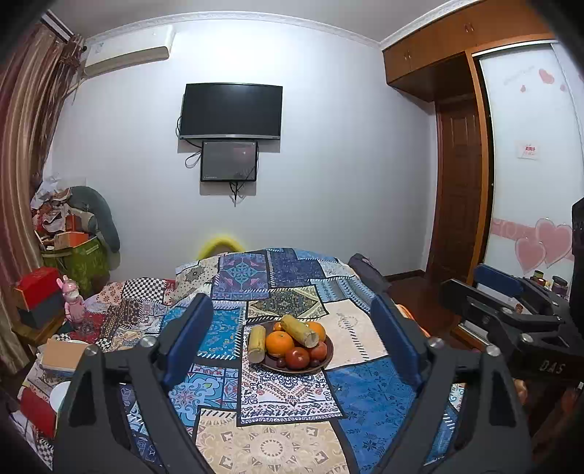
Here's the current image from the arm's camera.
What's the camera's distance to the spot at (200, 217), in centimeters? 155.3
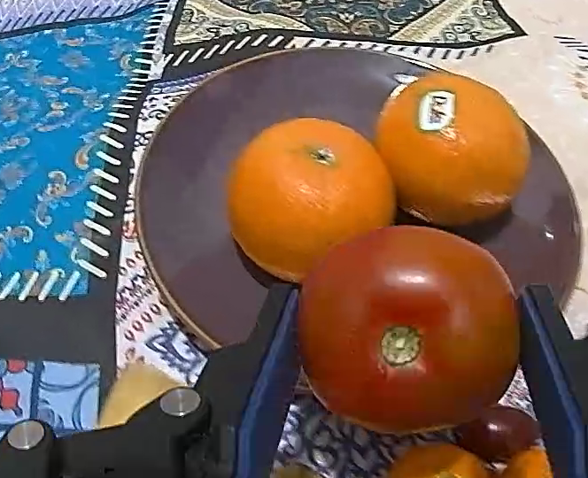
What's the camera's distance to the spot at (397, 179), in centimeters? 21.4
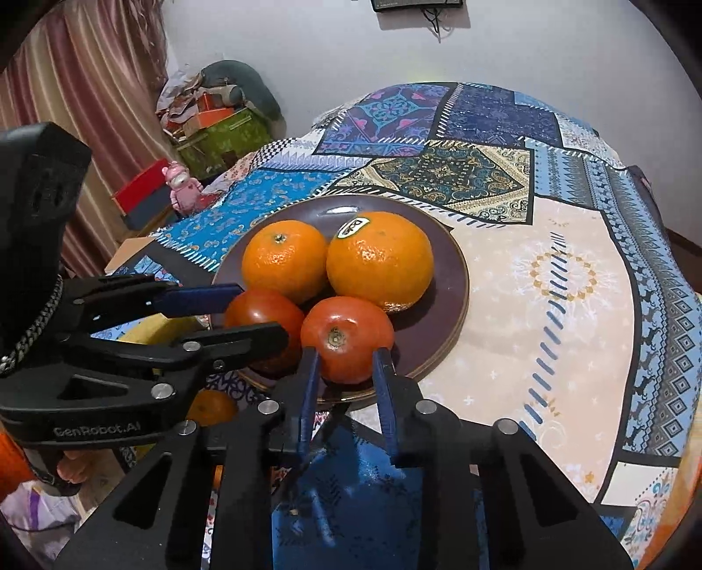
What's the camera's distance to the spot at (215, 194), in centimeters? 85.9
